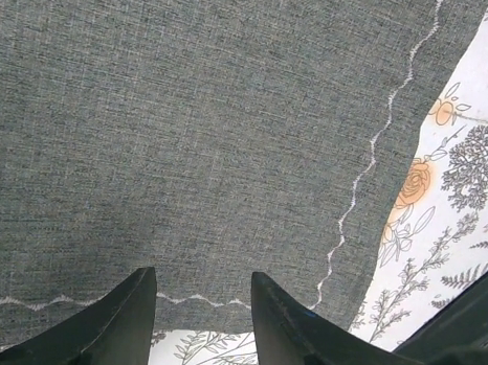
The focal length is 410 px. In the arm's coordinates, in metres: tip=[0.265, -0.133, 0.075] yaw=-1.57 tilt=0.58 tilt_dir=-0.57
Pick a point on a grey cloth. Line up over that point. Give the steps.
Grey cloth: pixel (84, 131)
Where the gripper would land: (164, 225)
Gap right in the image ~ -0.032 m
Gap up in the image ~ 0.046 m
Image right, in the arm's axes = (cos(yaw), sin(yaw)) = (cos(-1.57), sin(-1.57)) = (0.001, -1.000)
Image up, in the arm's axes = (-sin(yaw), cos(yaw)) = (1.000, 0.001)
Move = gap right * image right + gap up * image up = -0.032 * (0.001, -1.000) + 0.046 * (1.000, 0.001) = (0.046, 0.032) m
New position = tip + move = (0.265, -0.133) + (0.046, 0.032) = (0.311, -0.101) m
Distance to move = sqrt(0.046**2 + 0.032**2) = 0.056 m
Lined up to begin with (within 0.02 m)? 0.056 >= 0.02, so no
